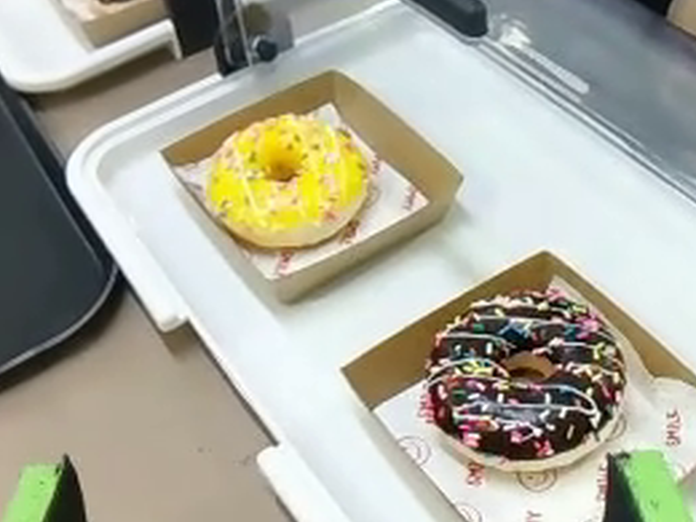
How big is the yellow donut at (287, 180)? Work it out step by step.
Actual size: about 9.1 cm
Edge pixels: (210, 182), (368, 182)
Size in pixels = 368 - 210 = 158 px
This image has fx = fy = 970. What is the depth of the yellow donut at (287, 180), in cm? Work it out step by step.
Distance from the camera = focal length * actual size / size in pixels = 970 * 9.1 / 158 = 55.9 cm
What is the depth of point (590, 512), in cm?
40.9
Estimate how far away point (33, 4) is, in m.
0.780
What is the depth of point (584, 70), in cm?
36.3
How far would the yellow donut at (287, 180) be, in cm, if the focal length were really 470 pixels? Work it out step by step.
Distance from the camera = focal length * actual size / size in pixels = 470 * 9.1 / 158 = 27.1 cm
